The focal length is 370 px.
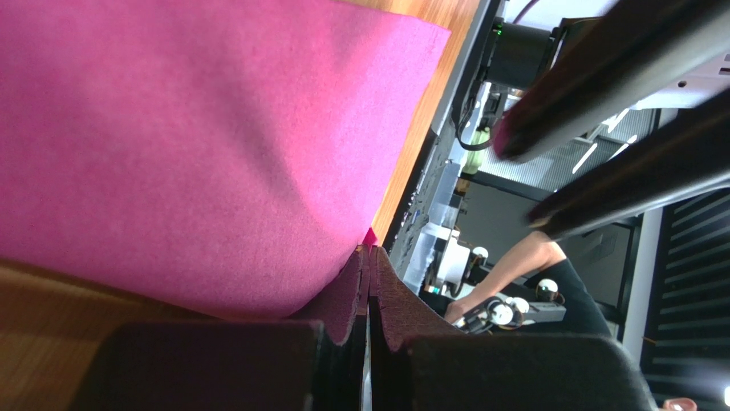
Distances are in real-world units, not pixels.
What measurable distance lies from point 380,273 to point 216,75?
71mm

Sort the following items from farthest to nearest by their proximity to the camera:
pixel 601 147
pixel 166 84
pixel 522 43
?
pixel 601 147 > pixel 522 43 > pixel 166 84

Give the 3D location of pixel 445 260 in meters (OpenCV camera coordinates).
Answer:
(0.217, 0.148, 1.066)

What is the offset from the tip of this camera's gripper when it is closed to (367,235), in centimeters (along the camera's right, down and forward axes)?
(0.0, -0.8, 0.3)

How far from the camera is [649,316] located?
10.770 ft

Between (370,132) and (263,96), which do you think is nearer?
(263,96)

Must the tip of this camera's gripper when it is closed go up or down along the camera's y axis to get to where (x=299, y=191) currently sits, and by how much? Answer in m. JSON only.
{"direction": "up", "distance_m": 0.023}

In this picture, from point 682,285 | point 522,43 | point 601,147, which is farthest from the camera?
point 601,147

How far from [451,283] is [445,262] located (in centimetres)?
6.2

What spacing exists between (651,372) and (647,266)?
980 mm

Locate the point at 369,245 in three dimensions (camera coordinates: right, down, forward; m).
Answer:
(0.000, 0.015, 0.151)

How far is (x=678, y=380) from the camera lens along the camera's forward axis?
107.34 inches

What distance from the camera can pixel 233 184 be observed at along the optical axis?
71 millimetres

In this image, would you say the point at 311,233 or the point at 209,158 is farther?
the point at 311,233

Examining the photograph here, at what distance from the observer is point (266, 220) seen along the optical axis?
83 millimetres

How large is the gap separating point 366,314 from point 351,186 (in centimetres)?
4.3

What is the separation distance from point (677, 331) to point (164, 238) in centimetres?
393.0

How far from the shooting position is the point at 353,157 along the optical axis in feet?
0.360

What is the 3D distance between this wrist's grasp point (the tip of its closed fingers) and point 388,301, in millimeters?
60

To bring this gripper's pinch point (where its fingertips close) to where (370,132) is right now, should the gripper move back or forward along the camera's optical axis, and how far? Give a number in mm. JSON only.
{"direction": "back", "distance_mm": 35}

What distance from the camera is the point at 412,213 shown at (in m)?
0.326

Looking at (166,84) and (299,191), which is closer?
(166,84)

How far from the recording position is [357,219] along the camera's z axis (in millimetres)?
129

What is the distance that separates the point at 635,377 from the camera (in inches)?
1.23

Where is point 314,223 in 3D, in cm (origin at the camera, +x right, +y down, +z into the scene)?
(-1.5, 0.4, 10.2)

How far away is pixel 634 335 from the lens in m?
3.227

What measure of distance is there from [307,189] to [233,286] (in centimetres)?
2.9
